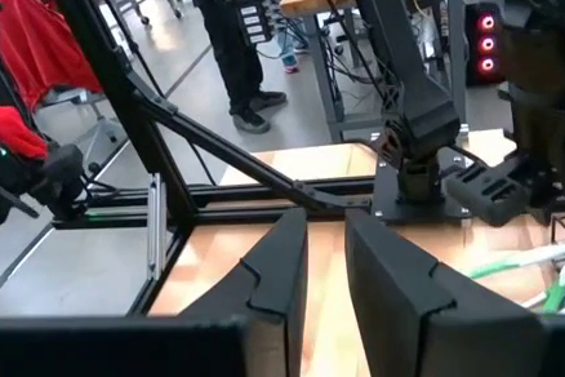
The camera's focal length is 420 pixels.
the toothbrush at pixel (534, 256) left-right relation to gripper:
right
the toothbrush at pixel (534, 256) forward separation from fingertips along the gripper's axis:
26.4 cm
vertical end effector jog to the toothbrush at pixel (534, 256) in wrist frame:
18.8 cm down
